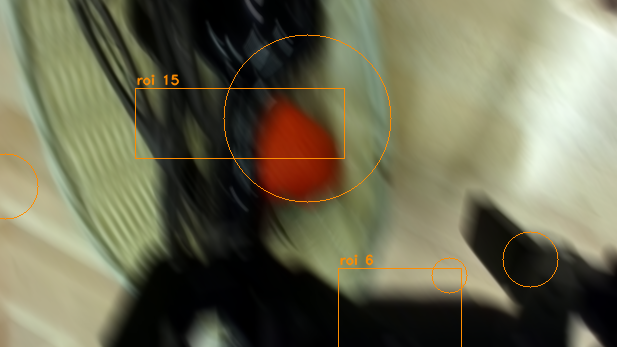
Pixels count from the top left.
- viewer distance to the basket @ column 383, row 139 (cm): 13
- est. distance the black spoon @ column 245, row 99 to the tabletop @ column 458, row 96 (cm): 10
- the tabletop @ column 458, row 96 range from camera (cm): 16
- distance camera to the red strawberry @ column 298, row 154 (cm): 16
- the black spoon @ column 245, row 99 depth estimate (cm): 15
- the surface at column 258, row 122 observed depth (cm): 15
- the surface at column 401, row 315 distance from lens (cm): 9
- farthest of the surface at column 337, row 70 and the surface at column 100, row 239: surface at column 100, row 239
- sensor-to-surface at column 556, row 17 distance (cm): 14
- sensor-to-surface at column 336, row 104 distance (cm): 17
